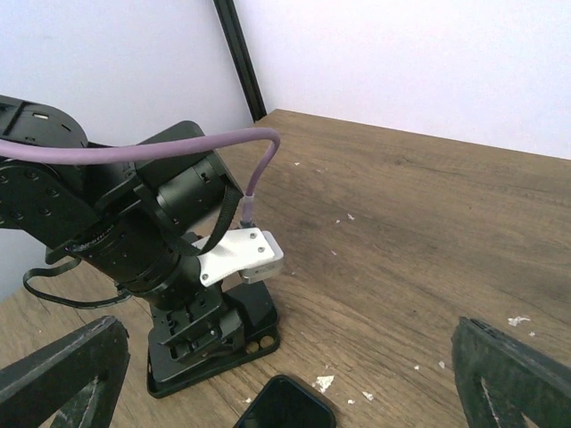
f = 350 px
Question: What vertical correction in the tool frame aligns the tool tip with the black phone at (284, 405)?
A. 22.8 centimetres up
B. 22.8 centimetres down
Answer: B.

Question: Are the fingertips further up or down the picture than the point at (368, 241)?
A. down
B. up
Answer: A.

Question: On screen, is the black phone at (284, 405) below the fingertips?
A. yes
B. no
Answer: A.

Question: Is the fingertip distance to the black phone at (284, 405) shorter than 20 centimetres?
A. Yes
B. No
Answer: B.

